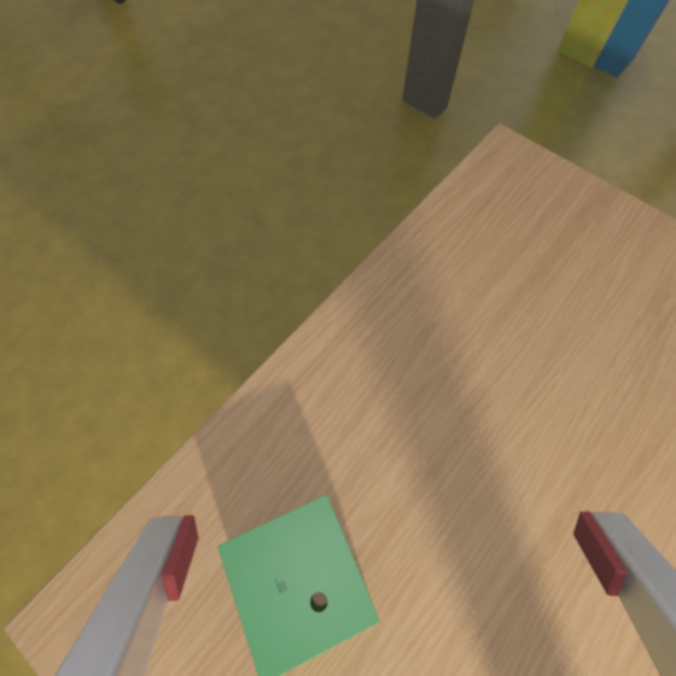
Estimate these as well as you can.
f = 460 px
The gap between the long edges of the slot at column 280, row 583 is 7 millimetres.
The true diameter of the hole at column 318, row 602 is 15 millimetres.
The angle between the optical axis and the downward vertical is 24 deg.
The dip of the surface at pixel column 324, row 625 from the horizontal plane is 0 deg.
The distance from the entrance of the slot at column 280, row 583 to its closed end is 3 millimetres.
